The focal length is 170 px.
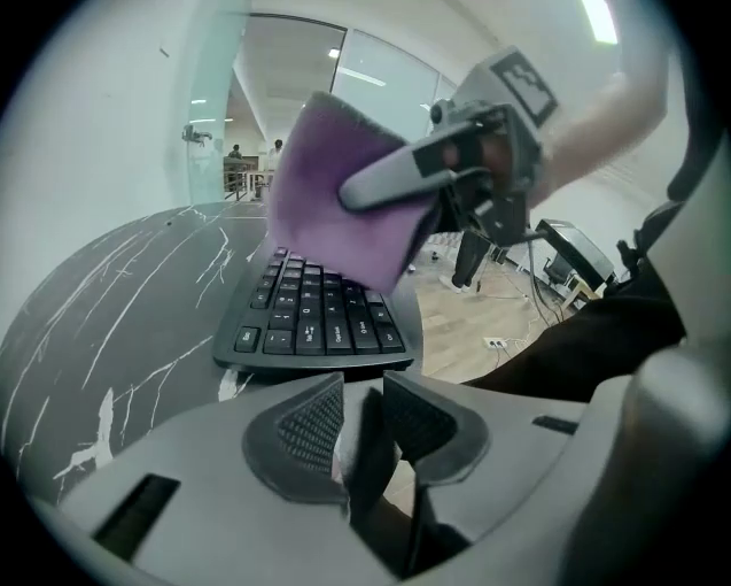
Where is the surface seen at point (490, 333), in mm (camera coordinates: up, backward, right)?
(-400, -1462, 1220)

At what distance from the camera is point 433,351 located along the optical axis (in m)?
1.189

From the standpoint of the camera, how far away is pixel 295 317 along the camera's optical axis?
0.116 metres

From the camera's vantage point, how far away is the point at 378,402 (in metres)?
0.103

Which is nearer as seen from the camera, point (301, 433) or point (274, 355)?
point (301, 433)

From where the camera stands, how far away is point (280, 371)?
0.293 feet

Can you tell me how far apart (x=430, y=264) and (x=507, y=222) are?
2588mm

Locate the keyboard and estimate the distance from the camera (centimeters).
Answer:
(315, 315), 12.2 centimeters

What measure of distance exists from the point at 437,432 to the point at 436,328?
1492mm

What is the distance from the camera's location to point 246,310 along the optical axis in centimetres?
10.8

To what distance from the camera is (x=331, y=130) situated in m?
0.094

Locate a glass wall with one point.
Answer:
(216, 103)

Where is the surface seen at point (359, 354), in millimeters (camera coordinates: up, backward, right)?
(-40, -109, -4)

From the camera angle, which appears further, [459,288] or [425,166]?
[459,288]

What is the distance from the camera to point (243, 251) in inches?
8.52

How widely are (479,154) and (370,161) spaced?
88 mm

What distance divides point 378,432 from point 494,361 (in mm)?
1589

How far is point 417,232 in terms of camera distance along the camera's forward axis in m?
0.138

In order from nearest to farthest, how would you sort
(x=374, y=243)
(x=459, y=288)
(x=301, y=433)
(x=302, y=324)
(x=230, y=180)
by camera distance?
(x=301, y=433) → (x=302, y=324) → (x=374, y=243) → (x=459, y=288) → (x=230, y=180)

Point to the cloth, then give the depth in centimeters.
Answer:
[335, 211], 12.8 centimeters
